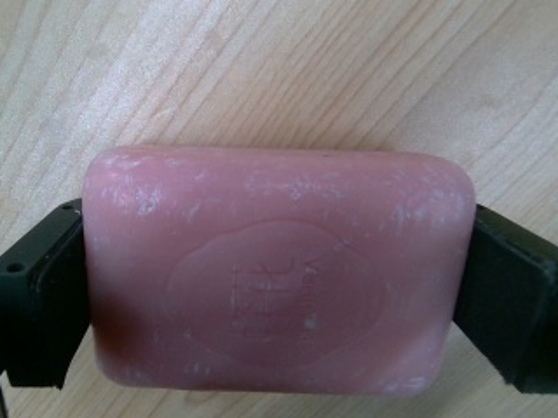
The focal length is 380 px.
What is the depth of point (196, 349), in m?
0.077
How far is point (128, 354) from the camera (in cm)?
7.8
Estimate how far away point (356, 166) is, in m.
0.069
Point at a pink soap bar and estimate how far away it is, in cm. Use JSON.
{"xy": [278, 256], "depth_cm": 7.0}
